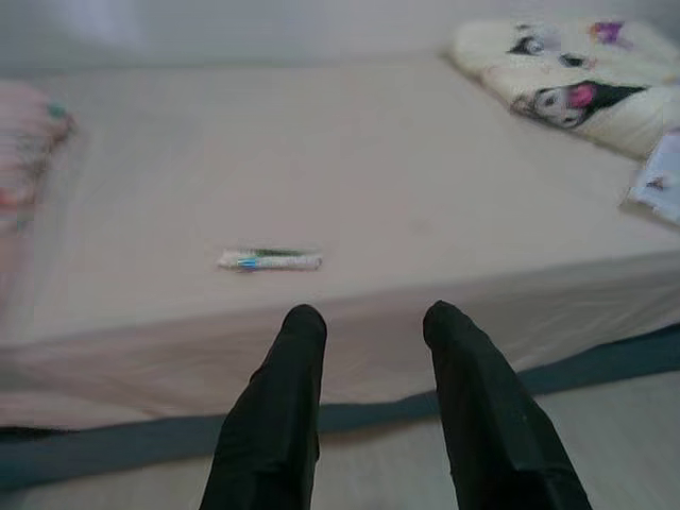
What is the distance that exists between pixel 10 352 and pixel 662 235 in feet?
3.102

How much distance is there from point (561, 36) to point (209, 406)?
1242 millimetres

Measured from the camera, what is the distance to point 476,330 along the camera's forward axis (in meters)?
0.094

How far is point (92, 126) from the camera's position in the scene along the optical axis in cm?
89.9

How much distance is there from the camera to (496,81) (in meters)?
0.989

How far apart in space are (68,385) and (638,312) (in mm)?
867

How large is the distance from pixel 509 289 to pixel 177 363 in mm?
478

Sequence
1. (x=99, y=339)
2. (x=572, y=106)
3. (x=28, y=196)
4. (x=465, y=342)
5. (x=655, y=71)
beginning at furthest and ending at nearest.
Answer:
(x=655, y=71)
(x=572, y=106)
(x=28, y=196)
(x=99, y=339)
(x=465, y=342)

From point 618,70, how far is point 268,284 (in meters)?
1.001

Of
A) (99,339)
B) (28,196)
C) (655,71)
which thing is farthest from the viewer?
(655,71)

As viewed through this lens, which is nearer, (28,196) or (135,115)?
(28,196)

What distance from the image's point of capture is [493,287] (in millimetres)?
617

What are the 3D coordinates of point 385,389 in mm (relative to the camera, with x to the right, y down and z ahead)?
(66, 221, 706)

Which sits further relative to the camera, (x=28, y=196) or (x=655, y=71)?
(x=655, y=71)

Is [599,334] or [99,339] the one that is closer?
[99,339]

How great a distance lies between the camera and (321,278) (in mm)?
609

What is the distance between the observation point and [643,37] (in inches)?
46.40

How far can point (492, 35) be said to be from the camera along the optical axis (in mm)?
1124

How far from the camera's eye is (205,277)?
24.12 inches

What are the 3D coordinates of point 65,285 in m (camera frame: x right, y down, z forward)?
(-0.395, 0.044, 0.608)

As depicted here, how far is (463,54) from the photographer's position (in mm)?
1100

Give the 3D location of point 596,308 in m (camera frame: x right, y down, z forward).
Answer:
(0.393, 0.086, 0.675)

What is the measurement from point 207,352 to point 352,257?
241 millimetres
